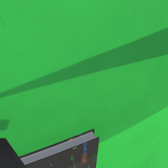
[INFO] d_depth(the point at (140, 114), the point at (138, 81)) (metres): 0.03
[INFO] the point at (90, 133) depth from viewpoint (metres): 0.19
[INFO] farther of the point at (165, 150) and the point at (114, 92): point at (165, 150)
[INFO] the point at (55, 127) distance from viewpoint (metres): 0.17
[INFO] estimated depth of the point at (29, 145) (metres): 0.17
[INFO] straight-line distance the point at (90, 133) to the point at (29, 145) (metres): 0.05
